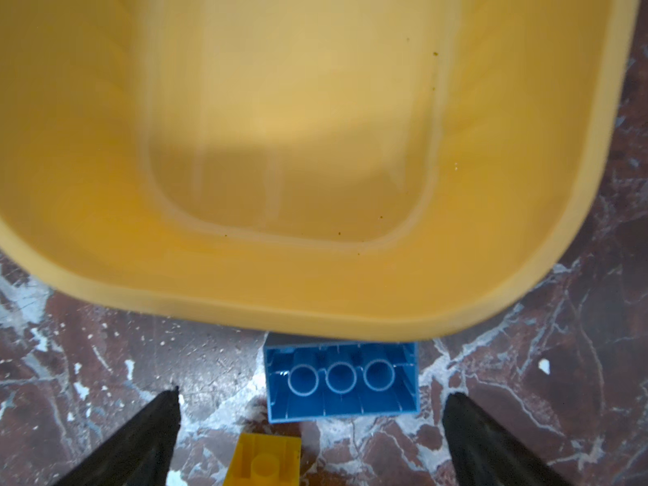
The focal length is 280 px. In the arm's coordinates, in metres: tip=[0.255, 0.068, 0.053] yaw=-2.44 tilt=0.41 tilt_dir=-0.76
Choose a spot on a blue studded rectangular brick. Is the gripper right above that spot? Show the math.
Blue studded rectangular brick: pixel (327, 378)
Spot straight below the gripper: (308, 355)
Gap right in the picture ~ 0.009 m
Gap up in the picture ~ -0.009 m
Picture right, in the arm's axes = (cos(yaw), sin(yaw)) = (cos(-2.44), sin(-2.44)) = (-0.764, -0.645)
Picture up, in the arm's axes = (-sin(yaw), cos(yaw)) = (0.645, -0.764)
Move = gap right * picture right + gap up * picture up = 0.009 * (-0.764, -0.645) + (-0.009) * (0.645, -0.764) = (-0.013, 0.001) m
Goal = tip + move = (0.255, 0.068) + (-0.013, 0.001) = (0.242, 0.069) m
Length of the move = sqrt((-0.013)**2 + 0.001**2) = 0.013 m
Lined up (within 0.02 m)? 0.013 < 0.02, so yes
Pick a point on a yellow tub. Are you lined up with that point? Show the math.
Yellow tub: pixel (330, 167)
Spot straight below the gripper: (308, 355)
Gap right in the picture ~ 0.011 m
Gap up in the picture ~ 0.083 m
Picture right, in the arm's axes = (cos(yaw), sin(yaw)) = (cos(-2.44), sin(-2.44)) = (-0.764, -0.645)
Picture up, in the arm's axes = (-sin(yaw), cos(yaw)) = (0.645, -0.764)
Move = gap right * picture right + gap up * picture up = 0.011 * (-0.764, -0.645) + 0.083 * (0.645, -0.764) = (0.045, -0.071) m
Goal = tip + move = (0.255, 0.068) + (0.045, -0.071) = (0.300, -0.003) m
Length of the move = sqrt(0.045**2 + (-0.071)**2) = 0.084 m
Lined up (within 0.02 m)? 0.084 >= 0.02, so no
